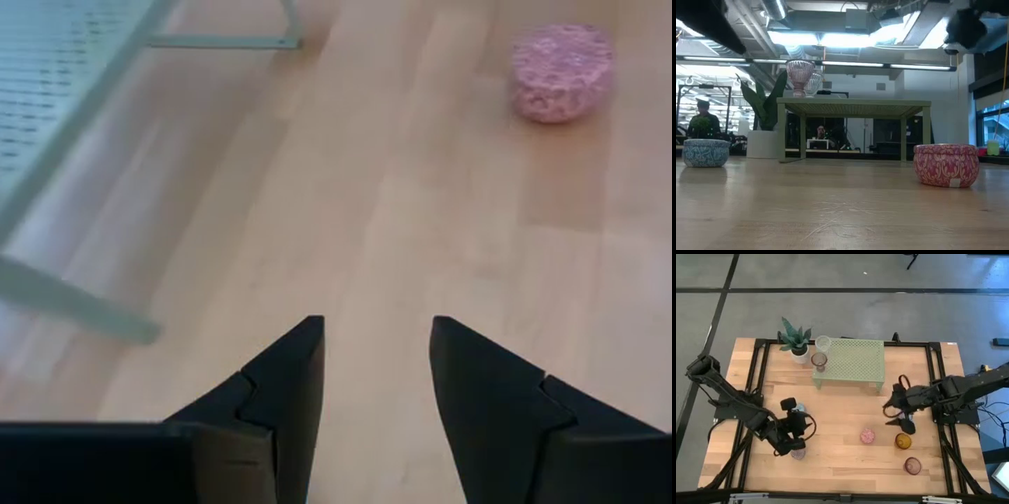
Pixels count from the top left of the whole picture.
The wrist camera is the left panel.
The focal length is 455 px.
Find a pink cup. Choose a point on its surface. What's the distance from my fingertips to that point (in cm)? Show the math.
Where the fingertips would meet: pixel (376, 336), depth ≈ 11.0 cm
Pink cup: pixel (560, 70), depth ≈ 28.7 cm
Ahead = object depth - fingertip depth = 28.7 - 11.0 = 17.7 cm
Right of the fingertips ≈ 13.4 cm
Down from the fingertips ≈ -13.8 cm
Distance = √(ahead² + right² + down²) = √(17.7² + 13.4² + (-13.8)²) = 26.1 cm
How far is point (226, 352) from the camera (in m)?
0.297
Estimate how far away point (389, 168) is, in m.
0.333
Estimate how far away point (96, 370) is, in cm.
31.3
